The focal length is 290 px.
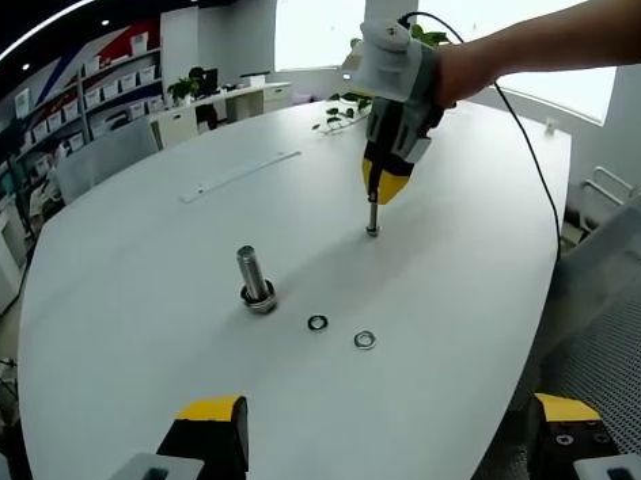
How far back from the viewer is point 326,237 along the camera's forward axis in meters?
0.38

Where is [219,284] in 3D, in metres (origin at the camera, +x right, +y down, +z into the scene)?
(-0.120, 0.048, 0.320)

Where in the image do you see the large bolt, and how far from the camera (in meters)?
(253, 277), 0.257 meters

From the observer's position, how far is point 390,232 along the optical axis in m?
0.38

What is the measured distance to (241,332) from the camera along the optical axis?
10.26 inches

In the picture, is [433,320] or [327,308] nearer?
[433,320]

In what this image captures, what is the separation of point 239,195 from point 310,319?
320 mm

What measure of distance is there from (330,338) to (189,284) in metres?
0.19

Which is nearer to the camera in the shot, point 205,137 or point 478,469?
point 478,469

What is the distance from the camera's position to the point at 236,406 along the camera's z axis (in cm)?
9.4

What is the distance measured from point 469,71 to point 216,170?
0.57 m

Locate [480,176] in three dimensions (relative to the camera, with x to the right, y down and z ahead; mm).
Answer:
(329, -144, 532)

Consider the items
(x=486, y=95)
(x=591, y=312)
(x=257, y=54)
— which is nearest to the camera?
(x=591, y=312)

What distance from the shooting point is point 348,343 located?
24.1 cm

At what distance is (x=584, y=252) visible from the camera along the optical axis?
0.837 ft

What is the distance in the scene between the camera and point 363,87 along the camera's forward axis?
22.2 cm

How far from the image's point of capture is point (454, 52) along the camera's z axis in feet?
0.71

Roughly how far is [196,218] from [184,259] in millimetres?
109
